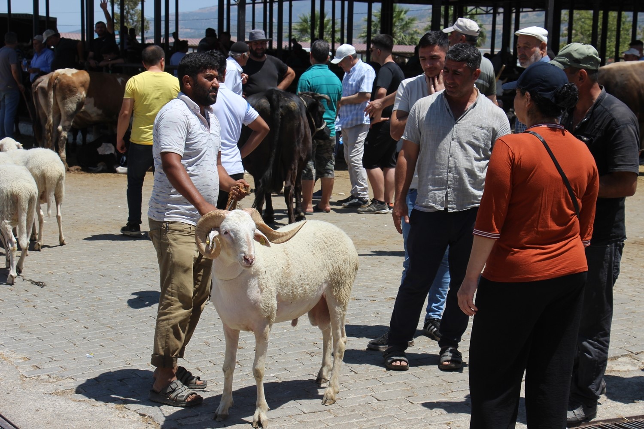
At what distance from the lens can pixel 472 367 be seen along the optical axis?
3.57 m

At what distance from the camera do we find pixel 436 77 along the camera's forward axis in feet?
19.0

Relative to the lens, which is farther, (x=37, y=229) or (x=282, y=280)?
(x=37, y=229)

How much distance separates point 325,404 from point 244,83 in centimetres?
704

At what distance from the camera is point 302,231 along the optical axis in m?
4.88

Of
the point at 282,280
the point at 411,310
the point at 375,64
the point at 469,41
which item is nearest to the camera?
the point at 282,280

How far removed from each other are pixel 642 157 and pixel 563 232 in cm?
1544

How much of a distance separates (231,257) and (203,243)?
18 centimetres

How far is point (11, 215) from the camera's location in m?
7.46

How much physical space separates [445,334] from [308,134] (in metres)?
5.57

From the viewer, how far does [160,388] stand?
4.61m

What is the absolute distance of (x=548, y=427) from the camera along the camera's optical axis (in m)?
3.53

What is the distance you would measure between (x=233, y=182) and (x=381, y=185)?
6514 millimetres

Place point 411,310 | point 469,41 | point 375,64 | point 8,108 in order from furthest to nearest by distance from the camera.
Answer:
point 8,108 → point 375,64 → point 469,41 → point 411,310

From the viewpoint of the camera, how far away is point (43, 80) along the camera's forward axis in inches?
606

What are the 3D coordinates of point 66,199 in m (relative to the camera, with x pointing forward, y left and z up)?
(12.49, 4.45, 0.26)

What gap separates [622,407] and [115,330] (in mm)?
3969

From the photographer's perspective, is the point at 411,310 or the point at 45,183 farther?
the point at 45,183

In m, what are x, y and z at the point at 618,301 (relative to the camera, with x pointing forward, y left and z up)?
(7.12, -2.94, -0.87)

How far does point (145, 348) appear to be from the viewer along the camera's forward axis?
5602 millimetres

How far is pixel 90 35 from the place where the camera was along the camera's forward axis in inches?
832

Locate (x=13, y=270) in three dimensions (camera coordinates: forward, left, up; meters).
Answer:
(7.45, 3.20, -0.59)

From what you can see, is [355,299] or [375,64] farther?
[375,64]
